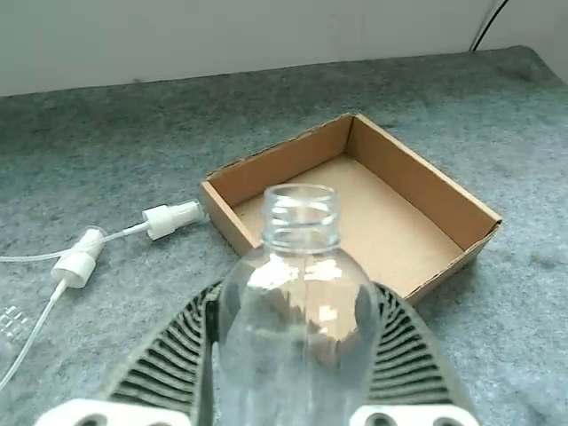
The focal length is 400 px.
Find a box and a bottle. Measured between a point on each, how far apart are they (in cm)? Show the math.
Box: pixel (413, 226), depth ≈ 32.6 cm
Bottle: pixel (298, 348), depth ≈ 10.0 cm
Offset in the image plane ≈ 9.8 cm
Depth offset = 32.6 - 10.0 = 22.6 cm
Straight-line distance = √(offset in the image plane² + depth offset²) = √(9.8² + 22.6²) = 24.6 cm
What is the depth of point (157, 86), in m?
0.444
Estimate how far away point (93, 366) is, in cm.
24.5
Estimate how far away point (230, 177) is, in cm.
30.7
